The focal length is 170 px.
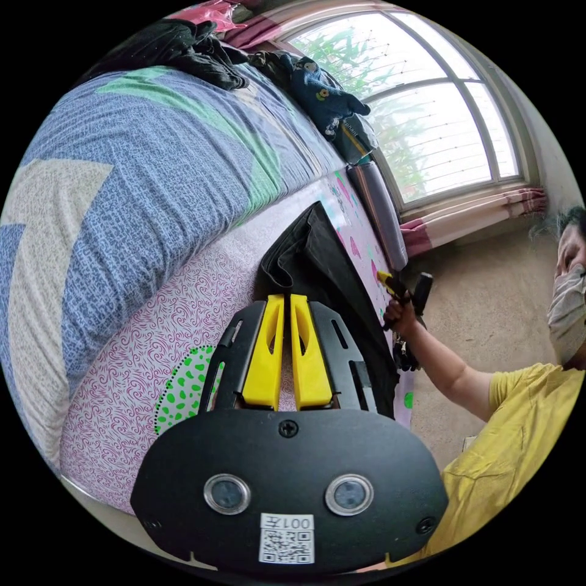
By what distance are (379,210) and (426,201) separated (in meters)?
1.039

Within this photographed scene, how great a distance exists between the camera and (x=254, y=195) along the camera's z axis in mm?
196

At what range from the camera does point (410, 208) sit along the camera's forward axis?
1633 mm

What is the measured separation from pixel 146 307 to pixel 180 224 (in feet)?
0.289

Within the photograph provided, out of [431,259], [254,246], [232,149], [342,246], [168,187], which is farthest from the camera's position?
[431,259]

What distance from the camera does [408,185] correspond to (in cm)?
167.0

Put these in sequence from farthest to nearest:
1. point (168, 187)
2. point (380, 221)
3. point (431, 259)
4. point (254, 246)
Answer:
point (431, 259) → point (380, 221) → point (254, 246) → point (168, 187)

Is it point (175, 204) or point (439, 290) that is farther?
point (439, 290)

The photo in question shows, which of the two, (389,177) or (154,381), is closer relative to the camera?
(154,381)

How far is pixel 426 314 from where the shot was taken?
1373 millimetres

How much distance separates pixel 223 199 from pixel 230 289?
111 mm

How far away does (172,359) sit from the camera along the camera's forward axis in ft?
0.462

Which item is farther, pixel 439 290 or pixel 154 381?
pixel 439 290

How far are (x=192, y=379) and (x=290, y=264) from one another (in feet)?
0.806

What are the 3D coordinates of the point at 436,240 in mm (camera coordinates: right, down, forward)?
(1489, -587, 1402)

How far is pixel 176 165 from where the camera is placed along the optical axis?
0.368 ft

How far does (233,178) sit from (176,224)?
10.3 centimetres

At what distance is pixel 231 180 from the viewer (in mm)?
168

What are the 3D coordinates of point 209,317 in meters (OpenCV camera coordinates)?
(-0.101, 0.024, 0.186)

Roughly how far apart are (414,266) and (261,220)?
2169mm

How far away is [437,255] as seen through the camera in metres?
1.680

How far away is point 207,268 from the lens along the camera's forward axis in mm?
194

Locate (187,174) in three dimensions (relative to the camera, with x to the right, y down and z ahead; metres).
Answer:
(-0.106, -0.119, 0.122)
